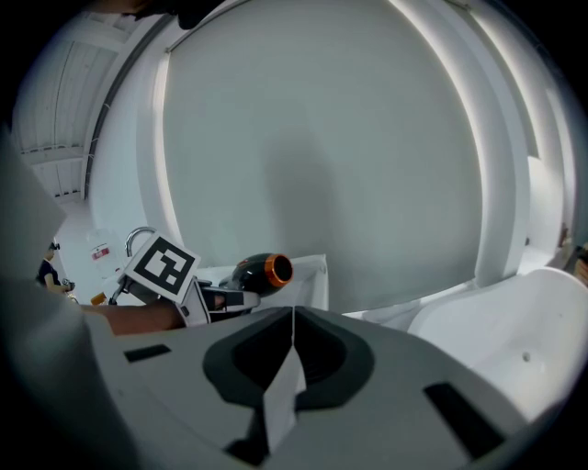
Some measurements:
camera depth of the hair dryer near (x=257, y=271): 20 centimeters
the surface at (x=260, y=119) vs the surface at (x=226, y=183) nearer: the surface at (x=260, y=119)
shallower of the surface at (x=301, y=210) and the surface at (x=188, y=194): the surface at (x=301, y=210)
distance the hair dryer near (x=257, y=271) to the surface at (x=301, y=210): 32 centimeters
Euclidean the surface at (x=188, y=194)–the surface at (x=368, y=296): 94 centimeters
